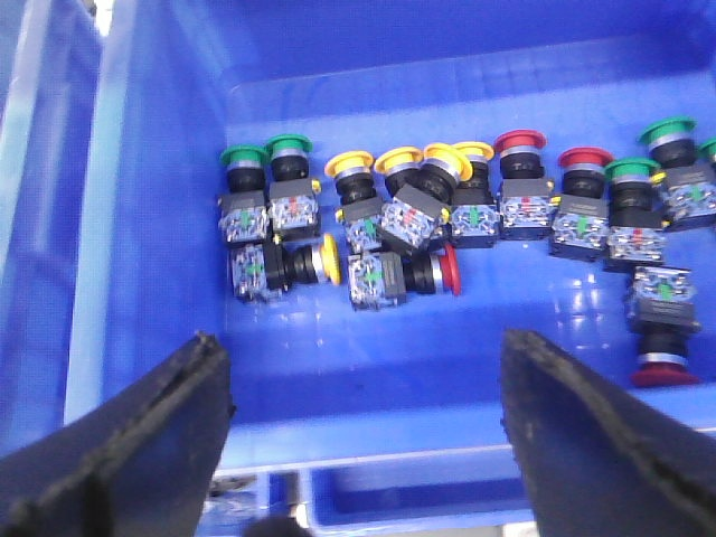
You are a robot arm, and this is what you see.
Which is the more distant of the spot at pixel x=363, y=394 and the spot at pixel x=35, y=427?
spot at pixel x=363, y=394

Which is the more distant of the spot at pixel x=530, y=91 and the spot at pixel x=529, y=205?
spot at pixel x=530, y=91

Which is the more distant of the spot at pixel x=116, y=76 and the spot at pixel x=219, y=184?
spot at pixel x=219, y=184

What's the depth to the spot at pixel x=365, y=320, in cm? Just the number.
39.6

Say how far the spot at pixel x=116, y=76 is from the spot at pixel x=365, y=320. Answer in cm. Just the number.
22.1

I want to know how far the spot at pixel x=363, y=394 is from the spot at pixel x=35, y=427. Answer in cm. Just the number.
19.5

